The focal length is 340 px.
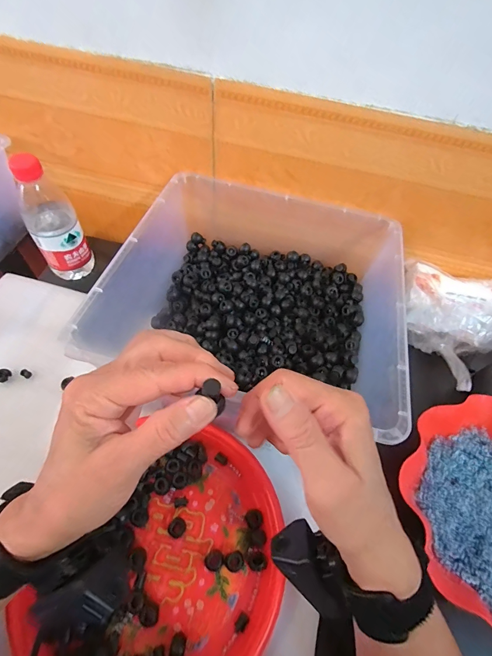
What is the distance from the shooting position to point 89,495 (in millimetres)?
169

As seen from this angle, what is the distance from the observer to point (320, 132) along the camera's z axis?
1.239ft

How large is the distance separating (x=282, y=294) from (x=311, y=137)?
186 mm

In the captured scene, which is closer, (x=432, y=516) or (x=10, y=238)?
(x=432, y=516)

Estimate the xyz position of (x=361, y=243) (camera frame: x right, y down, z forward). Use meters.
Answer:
(0.161, -0.117, 0.472)

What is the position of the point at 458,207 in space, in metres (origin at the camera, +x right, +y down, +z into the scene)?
(0.258, -0.146, 0.411)

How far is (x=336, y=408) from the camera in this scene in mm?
191

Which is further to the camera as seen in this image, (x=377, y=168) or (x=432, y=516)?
(x=377, y=168)

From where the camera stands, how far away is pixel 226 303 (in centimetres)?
43.2

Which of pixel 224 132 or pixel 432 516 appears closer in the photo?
pixel 432 516

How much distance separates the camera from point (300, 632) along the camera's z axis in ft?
0.997

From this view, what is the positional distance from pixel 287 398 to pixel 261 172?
35.6 cm

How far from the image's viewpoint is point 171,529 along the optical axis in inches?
13.22

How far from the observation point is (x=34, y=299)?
46.8cm

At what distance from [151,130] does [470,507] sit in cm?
57.5

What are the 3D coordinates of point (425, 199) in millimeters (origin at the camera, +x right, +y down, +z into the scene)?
(217, -155, 408)

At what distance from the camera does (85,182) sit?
0.515 m

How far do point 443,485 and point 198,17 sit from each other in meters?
1.511

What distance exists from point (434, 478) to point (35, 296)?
54.8 cm

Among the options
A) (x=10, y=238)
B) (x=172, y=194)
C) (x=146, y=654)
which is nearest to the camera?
(x=146, y=654)

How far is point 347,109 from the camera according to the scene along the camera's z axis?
35.6 centimetres

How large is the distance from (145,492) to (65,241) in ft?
1.102

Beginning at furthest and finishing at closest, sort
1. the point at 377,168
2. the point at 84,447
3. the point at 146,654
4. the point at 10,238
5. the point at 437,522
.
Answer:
the point at 10,238 > the point at 377,168 > the point at 437,522 > the point at 146,654 > the point at 84,447
